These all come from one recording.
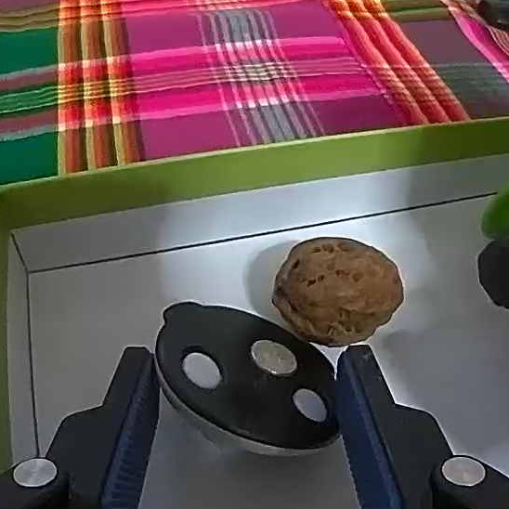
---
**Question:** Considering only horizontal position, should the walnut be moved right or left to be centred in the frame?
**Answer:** left

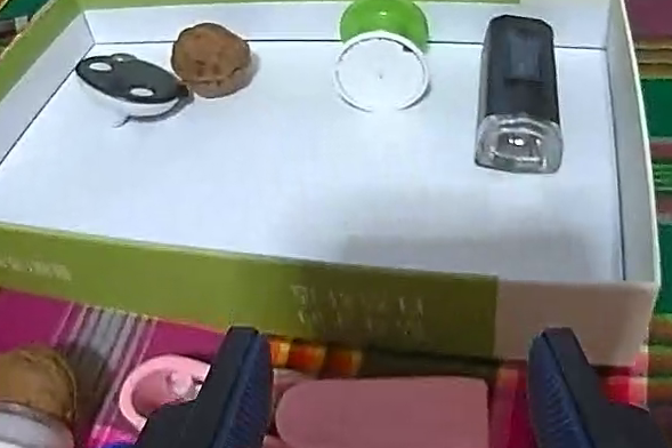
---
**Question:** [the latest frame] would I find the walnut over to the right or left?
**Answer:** left

